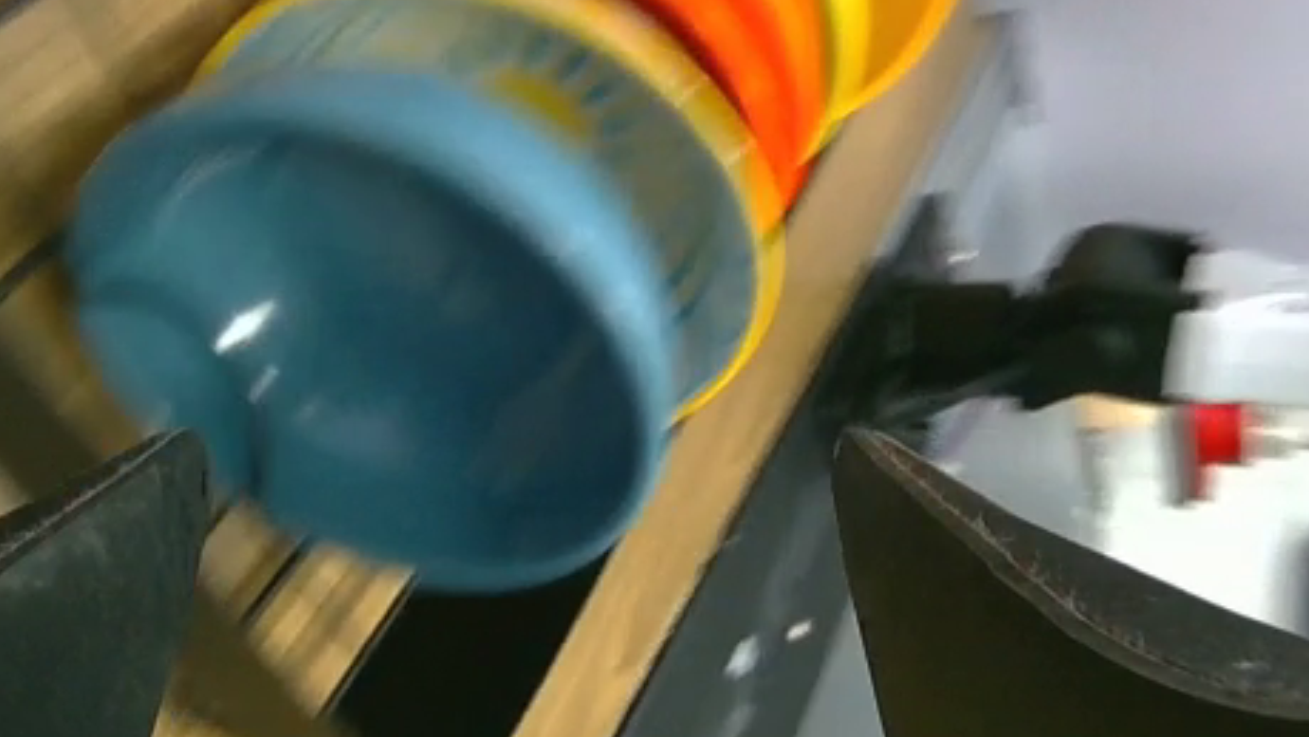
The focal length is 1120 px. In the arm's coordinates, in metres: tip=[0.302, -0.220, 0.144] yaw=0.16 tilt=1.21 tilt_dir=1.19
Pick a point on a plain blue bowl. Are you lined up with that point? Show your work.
Plain blue bowl: pixel (351, 274)
Where the gripper would land if it went straight down: (34, 430)
Offset right in the image ≈ 0.034 m
Offset up in the image ≈ 0.031 m
Image right, in the arm's axes = (cos(yaw), sin(yaw)) = (cos(0.16), sin(0.16)) = (0.987, 0.159)
Image up, in the arm's axes = (-sin(yaw), cos(yaw)) = (-0.159, 0.987)
Move = offset right × image right + offset up × image up = 0.034 × (0.987, 0.159) + 0.031 × (-0.159, 0.987) = (0.029, 0.036) m
Target = tip + move = (0.302, -0.220) + (0.029, 0.036) = (0.331, -0.184) m
Distance to move = √(0.029² + 0.036²) = 0.046 m
Lined up (within 0.02 m)? 0.046 ≥ 0.02, so no
